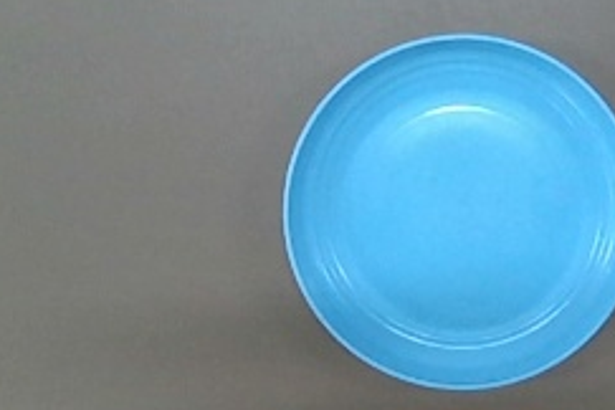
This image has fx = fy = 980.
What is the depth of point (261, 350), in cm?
57.0
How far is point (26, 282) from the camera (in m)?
0.565
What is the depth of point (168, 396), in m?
0.573
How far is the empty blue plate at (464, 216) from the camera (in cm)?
54.1
